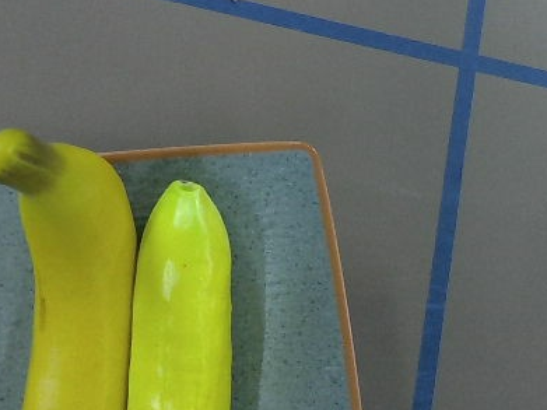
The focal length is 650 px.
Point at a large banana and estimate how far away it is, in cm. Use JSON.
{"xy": [179, 370], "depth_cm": 24.6}
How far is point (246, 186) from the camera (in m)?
0.276
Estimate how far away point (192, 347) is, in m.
0.248
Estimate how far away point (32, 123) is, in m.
0.320
